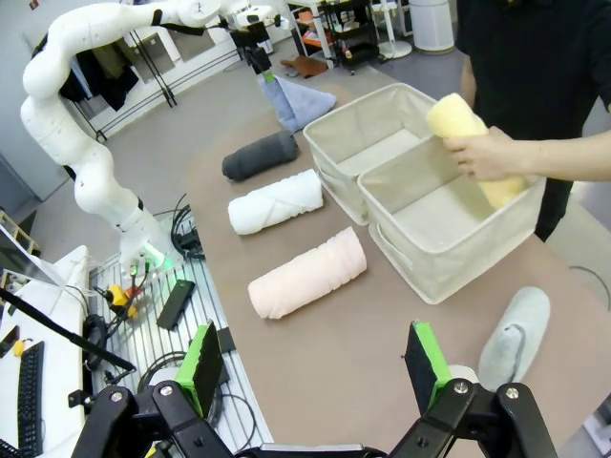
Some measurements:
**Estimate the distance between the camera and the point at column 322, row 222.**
746 millimetres

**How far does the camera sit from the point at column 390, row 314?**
573 millimetres

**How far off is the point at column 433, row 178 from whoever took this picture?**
678 millimetres

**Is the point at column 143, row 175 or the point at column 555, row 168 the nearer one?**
the point at column 555, row 168

